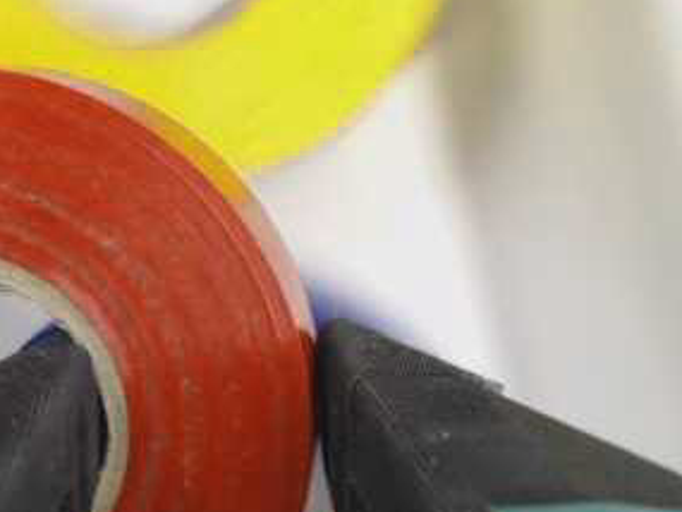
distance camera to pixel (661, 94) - 17.7 cm.
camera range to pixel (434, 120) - 21.2 cm.
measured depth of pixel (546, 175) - 21.1 cm.
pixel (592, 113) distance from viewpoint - 19.9 cm.
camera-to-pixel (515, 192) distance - 21.2 cm.
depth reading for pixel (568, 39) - 20.1 cm.
